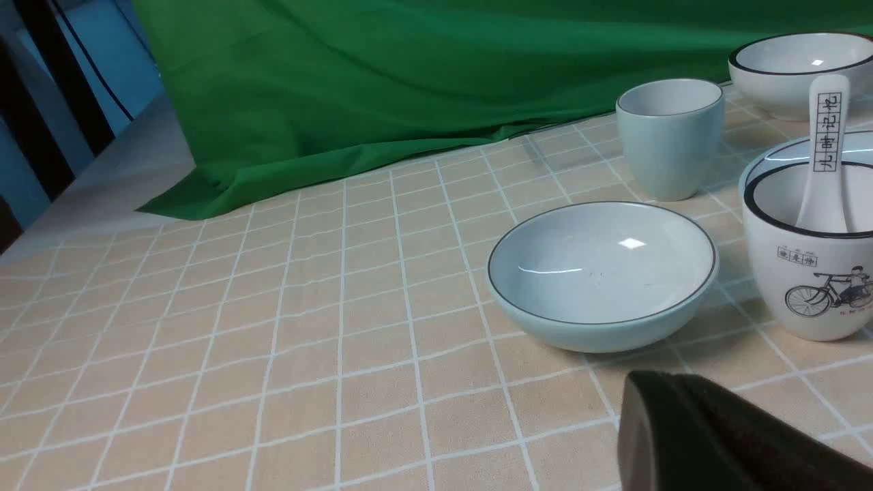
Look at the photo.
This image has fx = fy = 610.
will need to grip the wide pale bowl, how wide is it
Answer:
About 12.0 cm across.
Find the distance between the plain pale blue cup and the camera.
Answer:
It's about 42.6 cm away.
